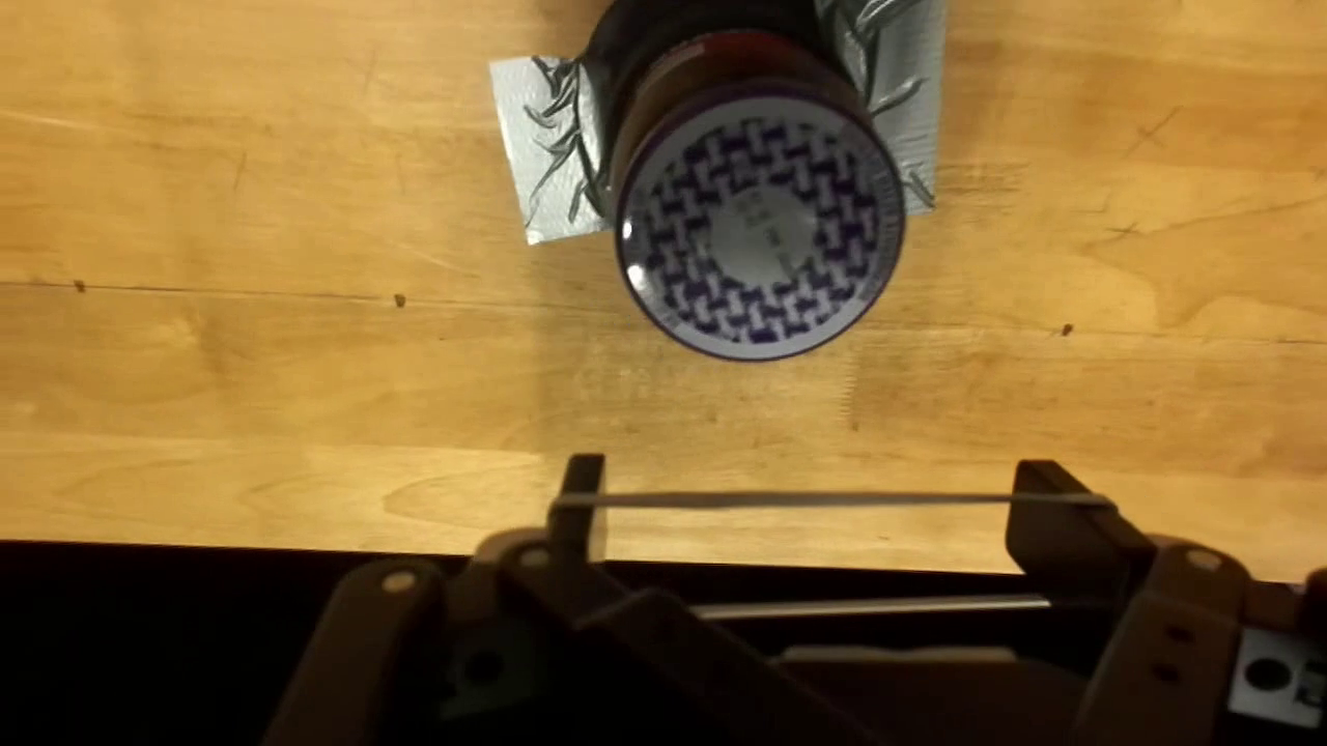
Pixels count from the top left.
### Quick check: width of the round lid at (762,193)?
A: 7 cm B: 5 cm C: 9 cm D: 13 cm
A

